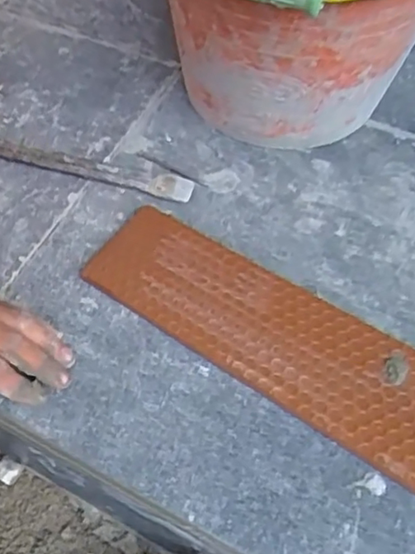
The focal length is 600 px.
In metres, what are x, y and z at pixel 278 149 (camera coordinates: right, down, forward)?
(0.064, -0.119, 0.556)

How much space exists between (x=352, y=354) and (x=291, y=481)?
0.10 m

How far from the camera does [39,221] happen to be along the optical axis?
1.648ft

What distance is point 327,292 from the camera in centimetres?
47.7

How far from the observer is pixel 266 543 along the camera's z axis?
0.38m

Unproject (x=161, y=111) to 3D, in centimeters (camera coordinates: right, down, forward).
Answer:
(-4.7, -16.6, 58.7)

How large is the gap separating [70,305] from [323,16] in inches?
10.85

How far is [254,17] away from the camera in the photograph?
422 millimetres

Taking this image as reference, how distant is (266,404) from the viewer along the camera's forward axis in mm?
423

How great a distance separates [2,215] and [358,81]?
317 millimetres

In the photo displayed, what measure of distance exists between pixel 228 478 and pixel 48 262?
218 mm

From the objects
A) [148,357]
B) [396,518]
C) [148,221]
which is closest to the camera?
[396,518]

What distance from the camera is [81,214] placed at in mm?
508

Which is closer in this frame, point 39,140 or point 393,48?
point 393,48

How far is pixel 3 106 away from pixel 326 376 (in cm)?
40.5

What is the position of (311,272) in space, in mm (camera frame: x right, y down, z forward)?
(80, -4, 484)

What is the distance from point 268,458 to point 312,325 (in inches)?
3.99

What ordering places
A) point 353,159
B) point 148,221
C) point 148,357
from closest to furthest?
point 148,357, point 148,221, point 353,159

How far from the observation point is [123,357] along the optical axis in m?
0.43

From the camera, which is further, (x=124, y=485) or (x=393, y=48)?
(x=393, y=48)

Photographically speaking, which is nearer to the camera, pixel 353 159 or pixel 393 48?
pixel 393 48

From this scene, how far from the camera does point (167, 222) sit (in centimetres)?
49.8

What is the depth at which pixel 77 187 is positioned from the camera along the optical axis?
1.720ft
